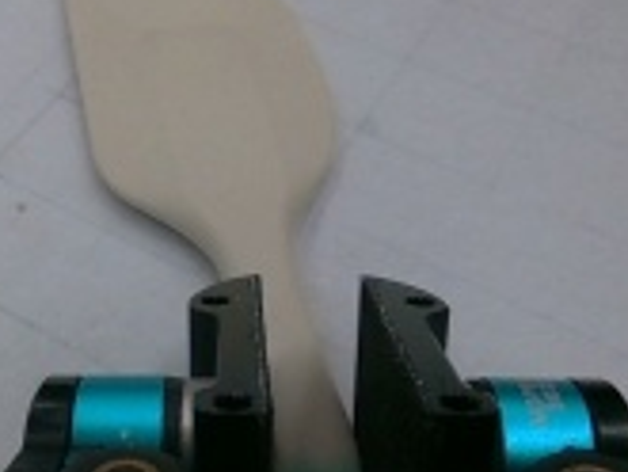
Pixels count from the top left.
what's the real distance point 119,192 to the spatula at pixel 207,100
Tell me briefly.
The distance is about 2.5 centimetres.
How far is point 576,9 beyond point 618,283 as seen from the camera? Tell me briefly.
Roughly 3.9 centimetres.
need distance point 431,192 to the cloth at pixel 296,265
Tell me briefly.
The camera can't see the cloth from here.
